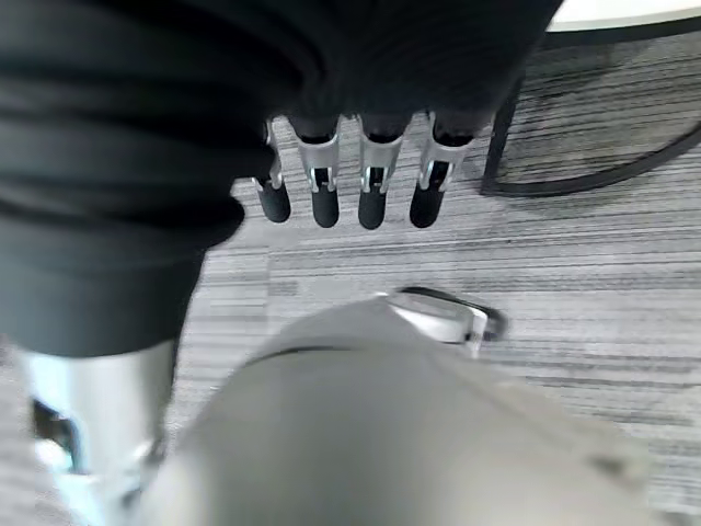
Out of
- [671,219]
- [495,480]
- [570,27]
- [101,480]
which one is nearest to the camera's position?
[101,480]

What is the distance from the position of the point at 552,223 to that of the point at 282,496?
1.737 feet

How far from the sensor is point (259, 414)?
113 millimetres

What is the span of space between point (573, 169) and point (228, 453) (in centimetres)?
56.6

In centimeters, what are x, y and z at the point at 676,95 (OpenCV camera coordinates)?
(44.6, -24.0, 44.2)

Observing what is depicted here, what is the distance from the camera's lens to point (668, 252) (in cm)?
44.4

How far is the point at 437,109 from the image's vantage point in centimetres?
8.0

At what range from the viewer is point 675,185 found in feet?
1.433

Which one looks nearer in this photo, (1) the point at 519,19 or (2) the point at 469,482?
(1) the point at 519,19

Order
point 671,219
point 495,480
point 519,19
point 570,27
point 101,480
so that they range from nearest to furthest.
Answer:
point 519,19
point 101,480
point 495,480
point 570,27
point 671,219

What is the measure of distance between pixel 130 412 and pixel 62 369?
0.020 m

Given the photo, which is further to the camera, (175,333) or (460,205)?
(460,205)

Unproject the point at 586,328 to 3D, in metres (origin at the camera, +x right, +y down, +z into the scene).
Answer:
(0.349, 0.067, 0.480)

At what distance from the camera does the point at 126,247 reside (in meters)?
0.052

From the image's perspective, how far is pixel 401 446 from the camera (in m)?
0.110

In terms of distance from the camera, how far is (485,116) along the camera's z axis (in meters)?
0.087

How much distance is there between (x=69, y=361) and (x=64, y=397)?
0.036 feet

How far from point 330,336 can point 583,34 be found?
0.786ft

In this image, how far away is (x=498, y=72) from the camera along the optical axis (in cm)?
7.3

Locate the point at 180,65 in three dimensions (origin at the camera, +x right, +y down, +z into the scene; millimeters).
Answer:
(-20, -28, 45)

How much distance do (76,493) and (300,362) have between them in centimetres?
7.4

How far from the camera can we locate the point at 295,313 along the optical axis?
628 mm
